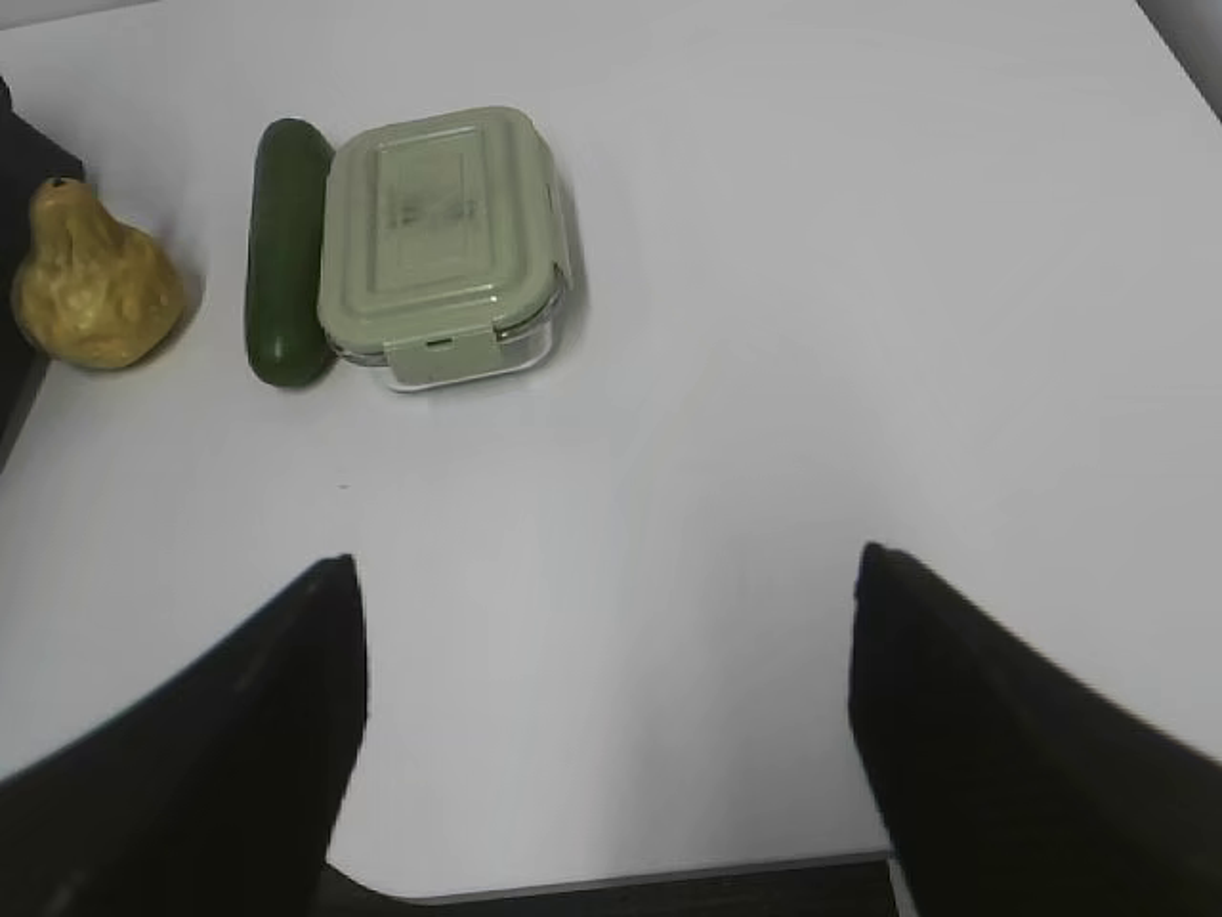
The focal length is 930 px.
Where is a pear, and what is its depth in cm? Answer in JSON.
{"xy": [100, 295], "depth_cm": 41.9}
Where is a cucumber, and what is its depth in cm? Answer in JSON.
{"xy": [291, 352], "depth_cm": 41.3}
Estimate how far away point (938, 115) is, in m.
0.485
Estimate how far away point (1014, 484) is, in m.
0.366
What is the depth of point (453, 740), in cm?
33.6
